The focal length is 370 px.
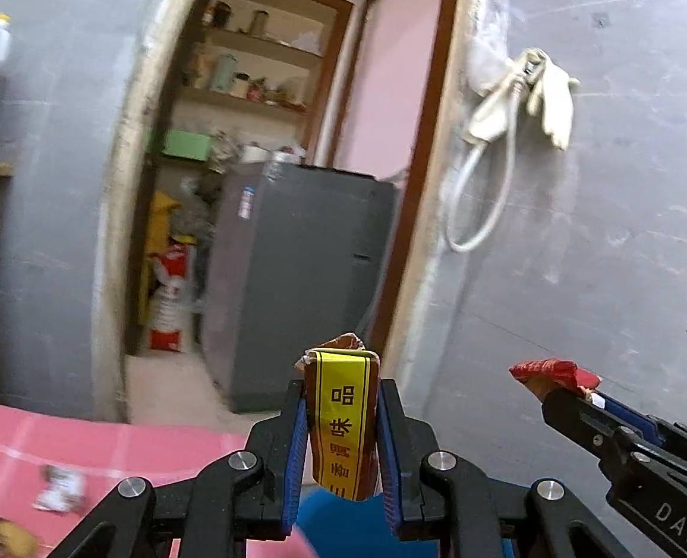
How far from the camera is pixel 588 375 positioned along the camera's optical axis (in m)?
0.137

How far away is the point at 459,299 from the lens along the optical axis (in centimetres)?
92.4

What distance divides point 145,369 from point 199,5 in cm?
153.6

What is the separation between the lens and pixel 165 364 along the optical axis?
4.417 ft

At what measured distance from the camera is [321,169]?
108.8cm

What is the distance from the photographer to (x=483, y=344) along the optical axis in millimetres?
834

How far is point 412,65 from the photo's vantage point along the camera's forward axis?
1274 millimetres

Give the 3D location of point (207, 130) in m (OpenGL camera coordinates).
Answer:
(-0.707, 0.788, -1.712)

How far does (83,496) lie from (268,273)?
0.913 meters

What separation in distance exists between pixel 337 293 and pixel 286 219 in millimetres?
310

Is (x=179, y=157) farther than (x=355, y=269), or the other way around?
(x=179, y=157)

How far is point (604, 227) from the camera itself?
57.9 centimetres

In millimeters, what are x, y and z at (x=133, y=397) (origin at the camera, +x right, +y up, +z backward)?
(-731, -404, -1069)

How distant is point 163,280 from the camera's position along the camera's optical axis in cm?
142.2

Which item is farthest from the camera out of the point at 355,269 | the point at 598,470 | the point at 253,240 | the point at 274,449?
the point at 355,269

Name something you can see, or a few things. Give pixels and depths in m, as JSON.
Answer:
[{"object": "blue bucket", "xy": [372, 545], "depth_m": 0.423}, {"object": "grey fridge", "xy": [301, 284], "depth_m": 1.146}, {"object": "yellow label", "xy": [340, 421], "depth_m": 0.102}, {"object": "red wrapper", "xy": [553, 373], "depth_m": 0.137}, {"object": "pink checked tablecloth", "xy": [110, 450], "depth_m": 0.251}]

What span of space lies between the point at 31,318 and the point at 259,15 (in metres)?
1.879

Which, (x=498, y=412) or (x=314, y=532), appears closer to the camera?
(x=314, y=532)
